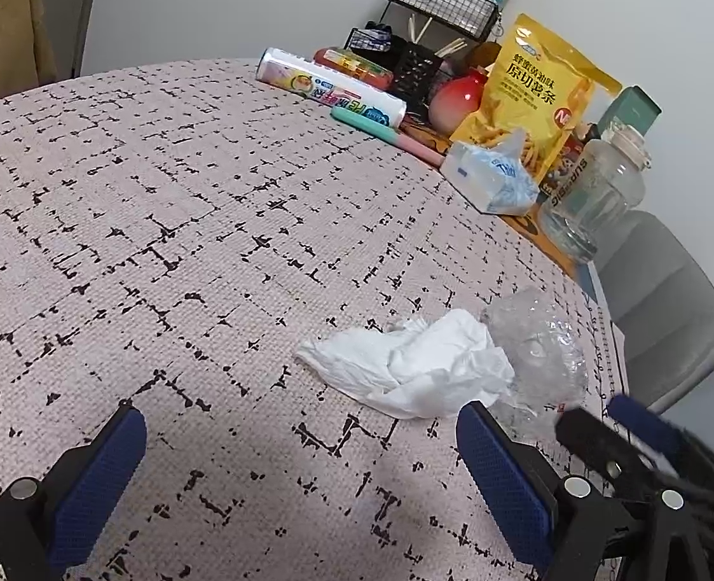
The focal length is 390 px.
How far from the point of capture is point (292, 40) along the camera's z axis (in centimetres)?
92.1

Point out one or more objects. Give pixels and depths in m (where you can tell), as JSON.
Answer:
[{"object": "roll", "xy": [331, 87], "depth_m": 0.458}, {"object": "patterned tablecloth", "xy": [109, 246], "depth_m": 0.178}, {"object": "crumpled white tissue", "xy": [417, 364], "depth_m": 0.176}, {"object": "crumpled clear plastic wrapper", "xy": [541, 345]}]

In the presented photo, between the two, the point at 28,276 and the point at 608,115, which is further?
the point at 608,115

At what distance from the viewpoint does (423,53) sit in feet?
2.227

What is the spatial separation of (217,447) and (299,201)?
0.200 m

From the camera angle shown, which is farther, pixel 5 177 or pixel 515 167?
pixel 515 167

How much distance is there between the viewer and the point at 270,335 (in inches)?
7.61

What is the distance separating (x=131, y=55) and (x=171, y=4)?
0.945ft

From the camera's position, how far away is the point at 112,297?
0.161 metres

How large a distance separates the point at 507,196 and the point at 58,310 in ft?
1.545

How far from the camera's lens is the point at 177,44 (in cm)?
103.0

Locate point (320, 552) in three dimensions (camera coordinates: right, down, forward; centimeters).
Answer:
(-1.1, 10.4, 13.0)

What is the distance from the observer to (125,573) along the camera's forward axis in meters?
0.090

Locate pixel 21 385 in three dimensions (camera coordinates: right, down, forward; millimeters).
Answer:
(-133, 39, 111)

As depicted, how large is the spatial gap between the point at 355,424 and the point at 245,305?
8.3 cm

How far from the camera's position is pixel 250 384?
169mm

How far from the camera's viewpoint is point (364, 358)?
0.178 metres

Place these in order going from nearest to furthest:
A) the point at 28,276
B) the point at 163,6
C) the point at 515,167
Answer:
the point at 28,276 < the point at 515,167 < the point at 163,6
